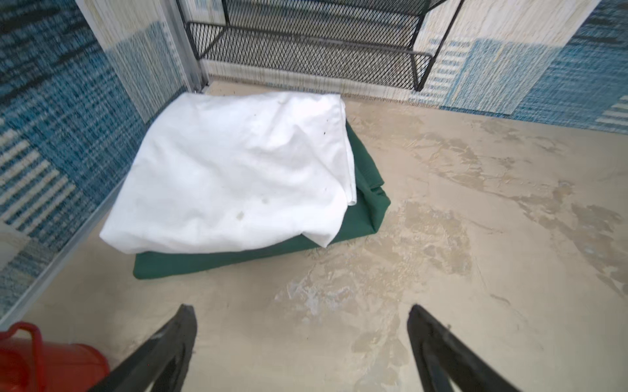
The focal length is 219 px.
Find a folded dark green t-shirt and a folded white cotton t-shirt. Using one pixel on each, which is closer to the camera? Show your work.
Folded dark green t-shirt: pixel (368, 204), depth: about 25.0 cm
Folded white cotton t-shirt: pixel (230, 183), depth: about 21.6 cm
Comparison: 21.6 < 25.0
Closer to the camera: folded white cotton t-shirt
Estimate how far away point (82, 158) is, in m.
0.294
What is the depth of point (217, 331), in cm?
19.8
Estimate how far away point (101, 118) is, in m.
0.309
